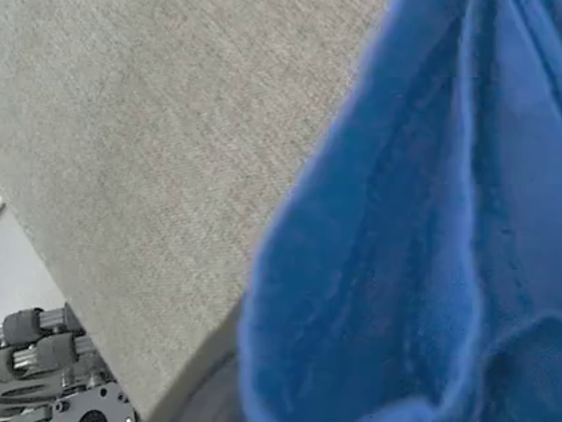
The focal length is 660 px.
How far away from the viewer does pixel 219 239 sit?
17.8 centimetres

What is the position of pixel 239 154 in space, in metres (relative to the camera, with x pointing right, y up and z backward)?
(-0.010, 0.015, -0.178)

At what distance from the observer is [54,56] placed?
232mm

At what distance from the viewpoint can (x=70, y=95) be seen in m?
0.225

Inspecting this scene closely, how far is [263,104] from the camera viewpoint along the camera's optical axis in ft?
0.573

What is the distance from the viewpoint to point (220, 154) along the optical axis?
0.600ft

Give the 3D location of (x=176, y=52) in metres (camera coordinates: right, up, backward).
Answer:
(-0.028, 0.045, -0.199)

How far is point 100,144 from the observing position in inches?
8.39

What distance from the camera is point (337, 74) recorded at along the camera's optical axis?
160 millimetres

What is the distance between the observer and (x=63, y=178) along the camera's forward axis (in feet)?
0.725

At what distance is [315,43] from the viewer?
16.6 cm

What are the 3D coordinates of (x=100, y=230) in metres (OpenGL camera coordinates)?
(-0.048, -0.005, -0.208)
